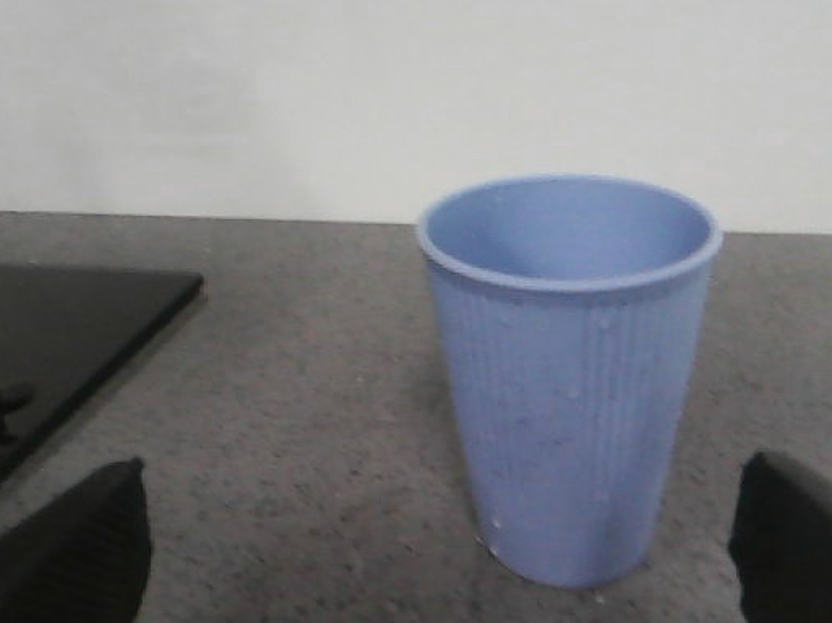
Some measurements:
How wide is the pale blue ribbed cup, so I know how far to open the claw, in cm?
=> Something like 6.9 cm.
Give me a length estimate for the pale blue ribbed cup. Give it in cm.
=> That's around 11.9 cm.
Guess how far the pale blue ribbed cup is from the lens. Give it in cm.
=> Its depth is about 21.1 cm.
